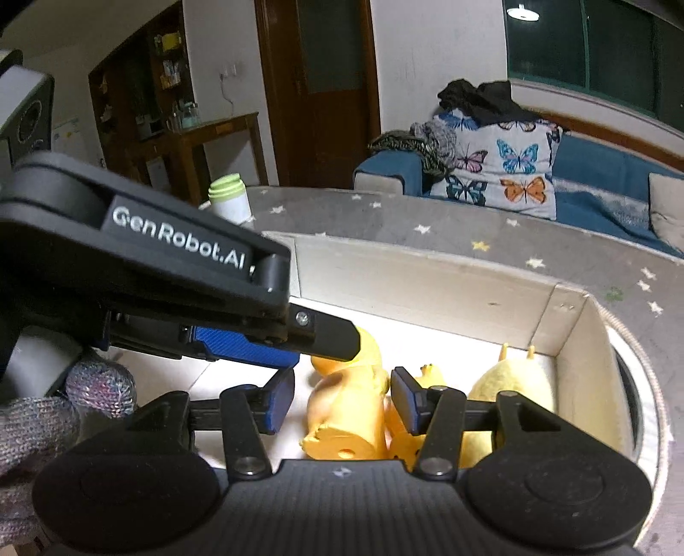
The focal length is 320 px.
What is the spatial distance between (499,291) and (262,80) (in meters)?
2.268

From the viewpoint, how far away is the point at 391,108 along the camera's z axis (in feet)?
5.517

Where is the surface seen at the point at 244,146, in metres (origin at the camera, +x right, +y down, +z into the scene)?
(-0.769, -1.153, 2.148)

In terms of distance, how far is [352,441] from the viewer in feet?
0.453

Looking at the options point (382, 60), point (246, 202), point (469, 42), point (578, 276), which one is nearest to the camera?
point (578, 276)

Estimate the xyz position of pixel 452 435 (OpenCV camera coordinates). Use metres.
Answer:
(0.026, 0.033, 0.068)

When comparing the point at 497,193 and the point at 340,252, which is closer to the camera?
the point at 340,252

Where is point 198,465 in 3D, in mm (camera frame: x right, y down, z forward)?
(-29, 34, 52)

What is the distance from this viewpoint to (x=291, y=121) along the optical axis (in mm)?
2015

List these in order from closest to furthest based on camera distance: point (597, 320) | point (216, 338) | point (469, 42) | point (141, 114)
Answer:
point (216, 338) < point (597, 320) < point (469, 42) < point (141, 114)

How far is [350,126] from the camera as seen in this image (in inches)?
76.76

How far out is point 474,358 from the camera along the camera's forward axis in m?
0.238

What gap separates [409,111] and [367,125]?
34.8cm

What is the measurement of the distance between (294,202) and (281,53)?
1.930 m

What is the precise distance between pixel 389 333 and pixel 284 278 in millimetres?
195

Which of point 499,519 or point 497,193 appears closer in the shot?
point 499,519

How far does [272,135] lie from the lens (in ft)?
6.594

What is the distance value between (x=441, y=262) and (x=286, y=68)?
2.263m

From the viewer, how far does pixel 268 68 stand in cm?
168.7

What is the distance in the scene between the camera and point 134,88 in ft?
7.895

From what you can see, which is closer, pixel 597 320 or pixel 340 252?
pixel 597 320

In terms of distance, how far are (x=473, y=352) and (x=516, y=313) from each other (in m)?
0.049

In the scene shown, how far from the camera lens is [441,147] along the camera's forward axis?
1.277 metres
